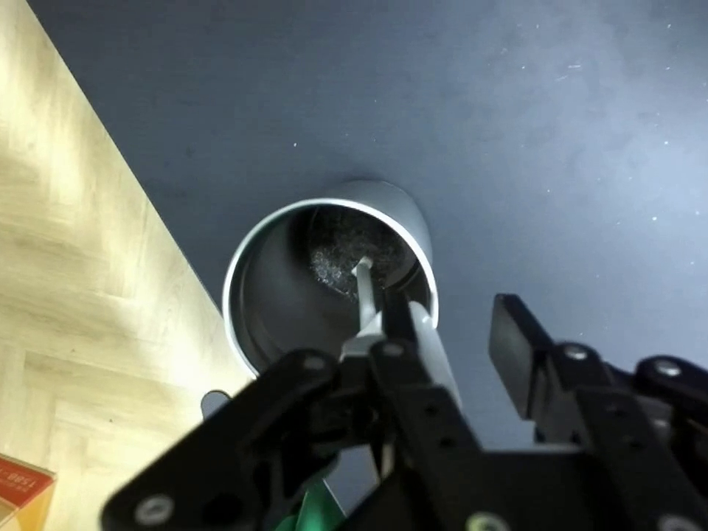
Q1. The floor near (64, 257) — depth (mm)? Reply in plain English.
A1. Close to 1258 mm.

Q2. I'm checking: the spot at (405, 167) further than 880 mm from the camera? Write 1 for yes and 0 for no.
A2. 0

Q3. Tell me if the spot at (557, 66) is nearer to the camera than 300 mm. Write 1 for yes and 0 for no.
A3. 0

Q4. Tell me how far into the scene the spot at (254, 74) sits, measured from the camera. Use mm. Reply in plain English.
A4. That's 425 mm.

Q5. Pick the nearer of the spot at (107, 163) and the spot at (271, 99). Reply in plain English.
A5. The nearer one is the spot at (271, 99).

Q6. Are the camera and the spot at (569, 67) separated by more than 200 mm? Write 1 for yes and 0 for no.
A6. 1

